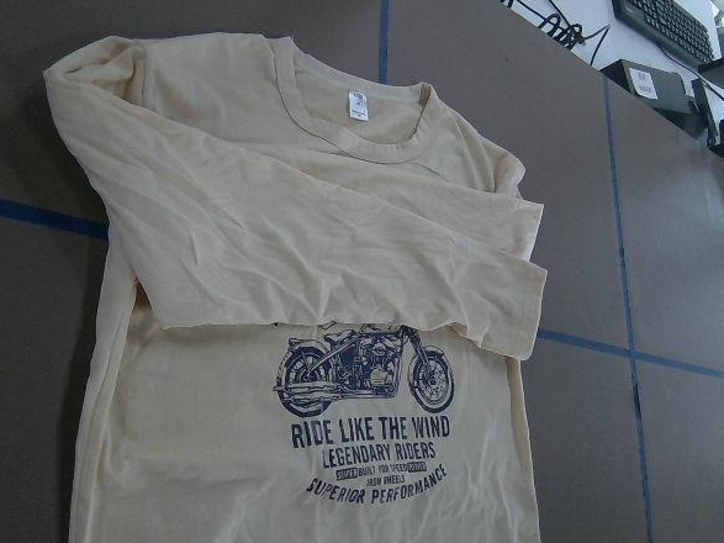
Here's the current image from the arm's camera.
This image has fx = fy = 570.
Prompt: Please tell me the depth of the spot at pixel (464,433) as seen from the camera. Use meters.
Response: About 0.495 meters.

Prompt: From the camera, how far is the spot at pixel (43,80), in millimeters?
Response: About 352 millimeters.

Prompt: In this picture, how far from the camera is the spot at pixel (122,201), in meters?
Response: About 0.348 meters.

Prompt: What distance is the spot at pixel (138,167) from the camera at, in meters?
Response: About 0.360 meters.

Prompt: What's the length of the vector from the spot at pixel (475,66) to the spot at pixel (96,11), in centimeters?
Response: About 39.8 centimeters.

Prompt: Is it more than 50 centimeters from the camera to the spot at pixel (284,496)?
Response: No.

